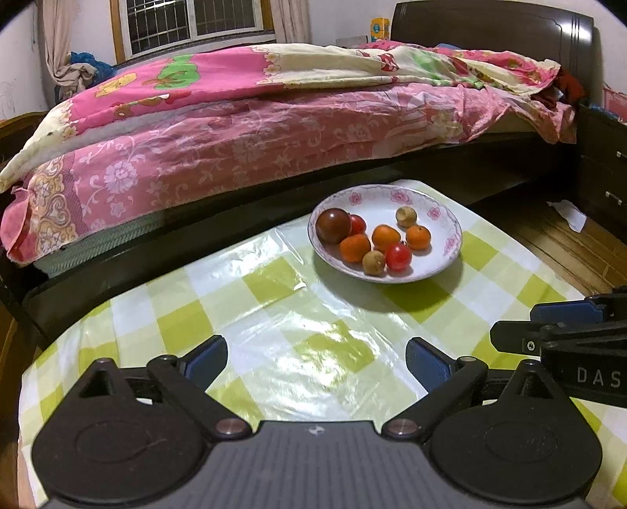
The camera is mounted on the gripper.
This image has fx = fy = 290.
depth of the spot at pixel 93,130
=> The spot at pixel 93,130 has a depth from the camera of 25.9 cm.
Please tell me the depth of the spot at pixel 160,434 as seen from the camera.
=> The distance between the lens and the spot at pixel 160,434 is 5.1 cm.
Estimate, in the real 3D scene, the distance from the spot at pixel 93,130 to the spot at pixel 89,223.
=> Measured point to point, the spot at pixel 93,130 and the spot at pixel 89,223 are 12.4 cm apart.
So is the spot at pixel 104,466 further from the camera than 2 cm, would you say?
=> yes
